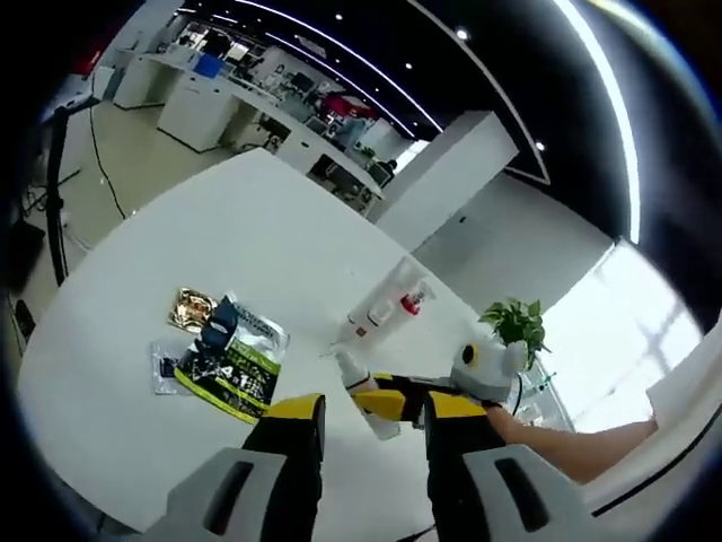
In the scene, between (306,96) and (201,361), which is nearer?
(201,361)

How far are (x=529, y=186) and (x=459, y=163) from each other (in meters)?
1.337

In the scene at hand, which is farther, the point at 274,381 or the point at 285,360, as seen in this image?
the point at 285,360

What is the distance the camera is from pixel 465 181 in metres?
2.701

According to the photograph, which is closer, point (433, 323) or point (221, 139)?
point (433, 323)

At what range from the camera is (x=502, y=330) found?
1.002 m

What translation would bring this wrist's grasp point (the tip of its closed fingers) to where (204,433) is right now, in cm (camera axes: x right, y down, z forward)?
(-16.2, 9.5, 3.3)

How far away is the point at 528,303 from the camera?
7.519ft

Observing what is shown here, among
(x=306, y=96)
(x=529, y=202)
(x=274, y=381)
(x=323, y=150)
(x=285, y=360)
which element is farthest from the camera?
(x=306, y=96)

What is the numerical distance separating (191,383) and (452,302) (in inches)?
50.85

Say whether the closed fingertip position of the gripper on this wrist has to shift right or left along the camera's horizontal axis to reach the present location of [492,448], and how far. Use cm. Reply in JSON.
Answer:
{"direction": "right", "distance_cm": 4.6}

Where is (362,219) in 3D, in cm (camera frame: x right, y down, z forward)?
(-4.0, -31.1, 109.9)

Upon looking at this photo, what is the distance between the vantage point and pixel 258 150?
2.535ft

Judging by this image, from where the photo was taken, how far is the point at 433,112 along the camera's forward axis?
3.649 metres

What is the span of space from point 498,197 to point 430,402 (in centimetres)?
393.5

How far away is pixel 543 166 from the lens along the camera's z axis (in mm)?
2230

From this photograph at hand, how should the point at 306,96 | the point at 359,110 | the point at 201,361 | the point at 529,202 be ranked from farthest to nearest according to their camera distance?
the point at 359,110, the point at 306,96, the point at 529,202, the point at 201,361

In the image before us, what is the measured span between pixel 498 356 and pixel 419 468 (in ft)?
0.825

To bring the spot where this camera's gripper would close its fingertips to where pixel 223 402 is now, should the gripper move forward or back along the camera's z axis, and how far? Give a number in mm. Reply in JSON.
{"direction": "forward", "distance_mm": 73}

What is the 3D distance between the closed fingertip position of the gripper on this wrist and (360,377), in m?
0.107

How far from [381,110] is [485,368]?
5753 millimetres

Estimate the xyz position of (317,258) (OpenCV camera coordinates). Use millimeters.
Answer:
(-128, -65, 554)

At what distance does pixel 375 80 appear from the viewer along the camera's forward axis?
147.78 inches

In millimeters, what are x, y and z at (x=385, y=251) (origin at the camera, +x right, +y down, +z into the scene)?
(59, -142, 990)

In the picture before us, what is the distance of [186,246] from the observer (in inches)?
11.00

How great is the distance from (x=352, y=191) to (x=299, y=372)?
328.3cm

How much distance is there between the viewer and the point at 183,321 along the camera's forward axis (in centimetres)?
21.6
